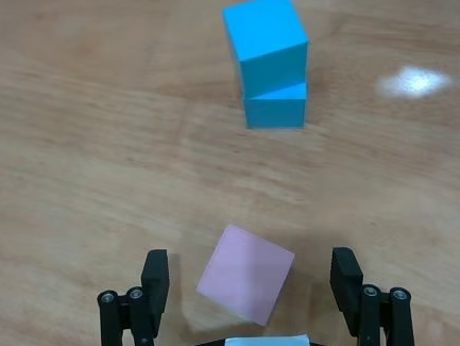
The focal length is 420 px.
Is the pink block at [246, 274] more than 60 millimetres in width?
(A) No (B) Yes
-> (A) No
